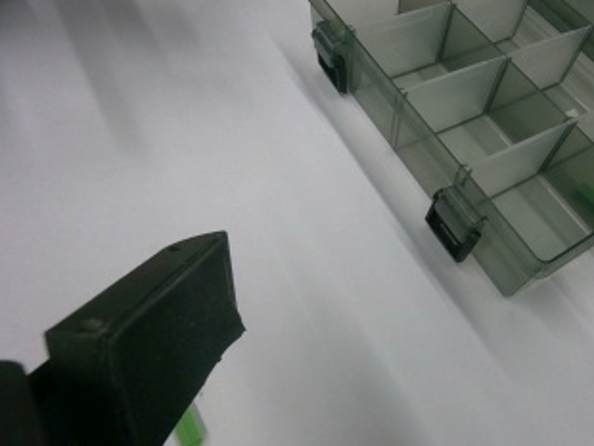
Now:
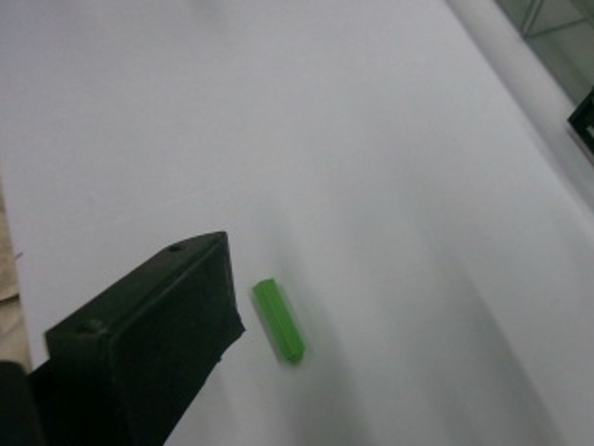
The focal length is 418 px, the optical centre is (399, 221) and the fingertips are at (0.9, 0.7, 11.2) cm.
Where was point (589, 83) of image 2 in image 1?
[431, 193]
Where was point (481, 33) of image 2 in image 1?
[360, 147]
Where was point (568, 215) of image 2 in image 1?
[427, 298]
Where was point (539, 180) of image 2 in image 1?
[403, 271]
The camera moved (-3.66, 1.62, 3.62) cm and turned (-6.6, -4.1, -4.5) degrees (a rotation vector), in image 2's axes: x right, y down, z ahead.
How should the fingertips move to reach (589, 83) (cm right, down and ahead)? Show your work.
In image 1: (431, 193)
Lens distortion: small
With the camera's turn undone = (431, 193) rotated by (6.6, 4.1, 4.5) degrees = (466, 147)
Disparity in x = 466 - 589 = -123 px
Pixels from centre = 466 - 399 = 67 px
Depth = (focal length * move right - pixels from centre * move ahead) / disparity = (418 * (-3.66) - 67 * 3.62) / (-123) = (-1529.88 - 242.54) / (-123) = -1772.42 / (-123) = 14.4 cm
Right of the camera = (x - centre x) * depth / focal length = (589 - 399) * 14.4 / 418 = 6.5 cm
Down from the camera = (y - centre y) * depth / focal length = (83 - 221) * 14.4 / 418 = -4.8 cm
From the fingertips = (right, down, depth) - fingertips = (6.5, -4.8, 14.4) - (0.9, 0.7, 11.2) = (5.6, -5.5, 3.2) cm
If I closed now, would that point be between the fingertips? no
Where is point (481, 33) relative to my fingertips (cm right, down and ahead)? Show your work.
In image 1: (360, 147)
Lens distortion: small
With the camera's turn undone = (360, 147) rotated by (6.6, 4.1, 4.5) degrees = (397, 95)
Disparity in x = 397 - 481 = -84 px
Pixels from centre = 397 - 399 = -2 px
Depth = (focal length * move right - pixels from centre * move ahead) / disparity = (418 * (-3.66) - (-2) * 3.62) / (-84) = (-1529.88 - (-7.24)) / (-84) = -1522.64 / (-84) = 18.1 cm
Right of the camera = (x - centre x) * depth / focal length = (481 - 399) * 18.1 / 418 = 3.6 cm
Down from the camera = (y - centre y) * depth / focal length = (33 - 221) * 18.1 / 418 = -8.1 cm
From the fingertips = (right, down, depth) - fingertips = (3.6, -8.1, 18.1) - (0.9, 0.7, 11.2) = (2.7, -8.8, 6.9) cm
If I closed now, would that point be between the fingertips? no
